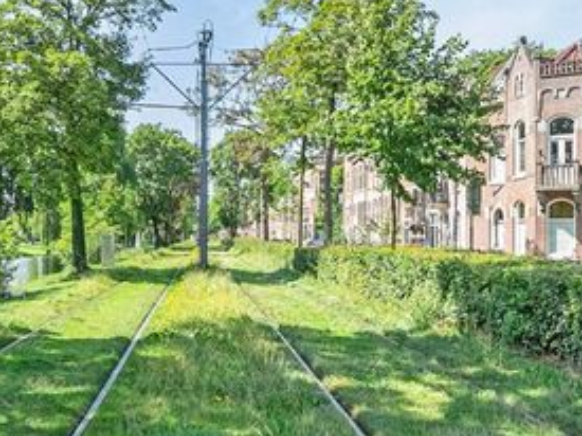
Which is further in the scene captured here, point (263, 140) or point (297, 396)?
point (263, 140)

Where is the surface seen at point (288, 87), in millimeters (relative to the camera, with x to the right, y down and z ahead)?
(-164, -4574, 25942)

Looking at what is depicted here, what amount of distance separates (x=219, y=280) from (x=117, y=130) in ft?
22.5

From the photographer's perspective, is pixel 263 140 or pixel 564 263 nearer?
pixel 564 263

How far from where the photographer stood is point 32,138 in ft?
71.0

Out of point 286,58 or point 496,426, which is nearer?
point 496,426

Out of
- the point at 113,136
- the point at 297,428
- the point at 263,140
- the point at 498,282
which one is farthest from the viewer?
the point at 263,140

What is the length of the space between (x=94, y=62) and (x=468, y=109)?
40.8 ft

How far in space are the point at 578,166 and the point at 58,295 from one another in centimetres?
2600

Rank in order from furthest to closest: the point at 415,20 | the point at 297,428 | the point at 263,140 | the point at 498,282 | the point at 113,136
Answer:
the point at 263,140, the point at 113,136, the point at 415,20, the point at 498,282, the point at 297,428

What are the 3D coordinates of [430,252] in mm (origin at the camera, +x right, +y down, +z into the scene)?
(3109, 810, 17107)

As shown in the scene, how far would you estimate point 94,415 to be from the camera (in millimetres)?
6311

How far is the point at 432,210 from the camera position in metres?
45.8

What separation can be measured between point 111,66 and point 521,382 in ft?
65.4

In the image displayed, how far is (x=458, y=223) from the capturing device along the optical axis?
141 ft

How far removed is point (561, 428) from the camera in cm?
649

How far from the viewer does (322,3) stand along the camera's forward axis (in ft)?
83.1

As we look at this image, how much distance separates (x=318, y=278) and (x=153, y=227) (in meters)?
47.2

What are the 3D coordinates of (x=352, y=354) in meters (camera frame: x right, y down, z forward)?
(0.77, 1.80, 9.71)

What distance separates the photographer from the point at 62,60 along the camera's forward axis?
2180cm

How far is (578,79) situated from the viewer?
36049 mm

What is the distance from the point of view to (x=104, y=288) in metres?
19.9

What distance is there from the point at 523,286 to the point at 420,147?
25.5 ft
